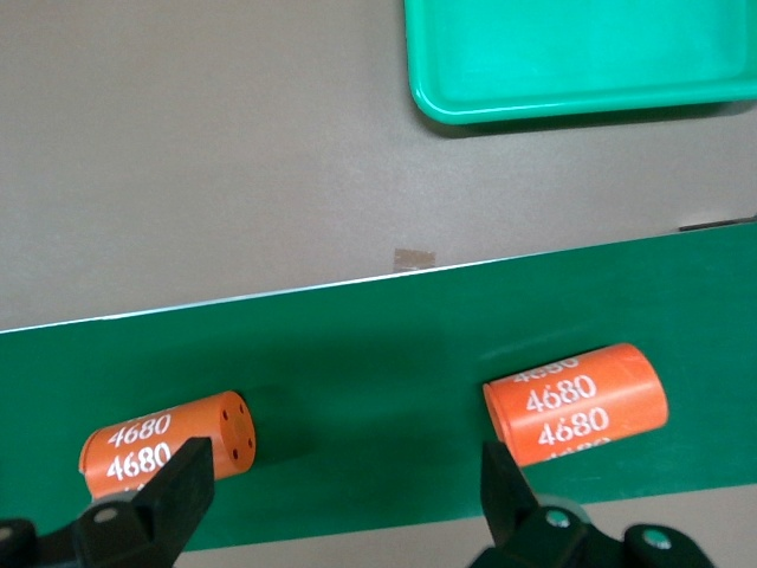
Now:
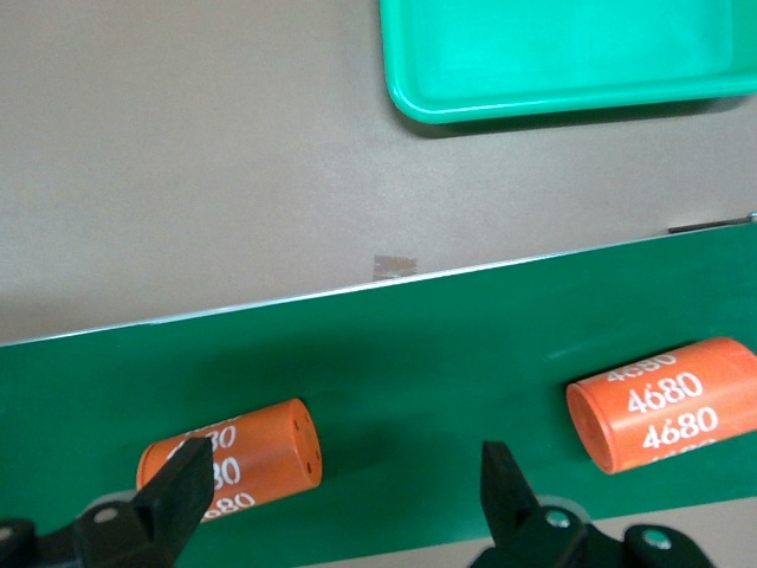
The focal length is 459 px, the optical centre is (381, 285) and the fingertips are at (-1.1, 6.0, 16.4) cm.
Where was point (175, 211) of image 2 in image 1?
[209, 204]
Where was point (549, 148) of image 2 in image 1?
[564, 148]
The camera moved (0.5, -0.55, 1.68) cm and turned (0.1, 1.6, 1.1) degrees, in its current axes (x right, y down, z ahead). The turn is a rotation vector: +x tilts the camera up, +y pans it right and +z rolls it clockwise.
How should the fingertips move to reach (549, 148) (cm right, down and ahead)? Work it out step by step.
In image 1: (564, 148)
Lens distortion: small
With the camera's turn undone = (564, 148) rotated by (-0.1, -1.6, -1.1) degrees = (547, 147)
Shift in x = 547 - 549 = -2 px, too small to triangulate
Depth ≈ 30.8 cm
Right of the camera = (x - centre x) · depth / focal length = (549 - 381) · 30.8 / 459 = 11.3 cm
Down from the camera = (y - centre y) · depth / focal length = (148 - 285) · 30.8 / 459 = -9.2 cm
From the fingertips = (right, down, depth) - fingertips = (11.3, -9.2, 30.8) - (-1.1, 6.0, 16.4) = (12.4, -15.2, 14.4) cm
Between the fingers? no
